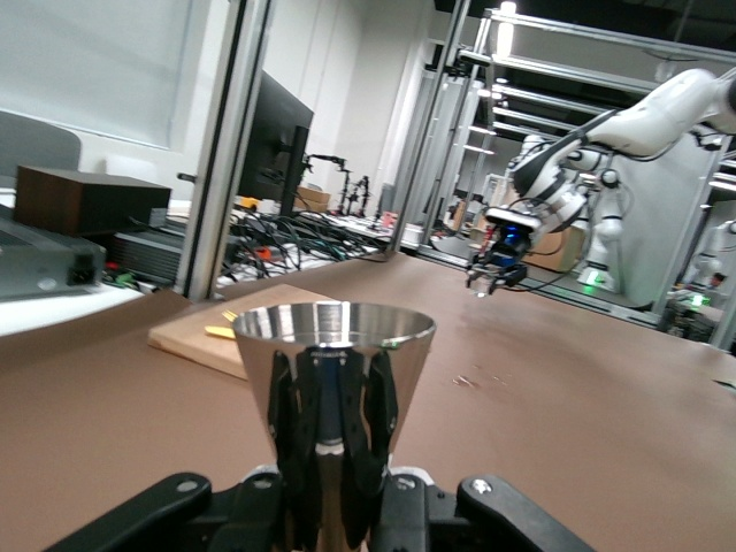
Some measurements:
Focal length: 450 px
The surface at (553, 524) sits 9.5 centimeters from the camera.
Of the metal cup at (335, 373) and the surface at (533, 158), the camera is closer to the metal cup at (335, 373).
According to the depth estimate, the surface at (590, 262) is 280.4 centimeters from the camera.
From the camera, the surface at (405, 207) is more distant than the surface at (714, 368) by 60.8 centimeters.
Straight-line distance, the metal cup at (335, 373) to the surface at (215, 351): 37.8 centimeters.
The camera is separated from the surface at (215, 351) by 43.7 centimeters.
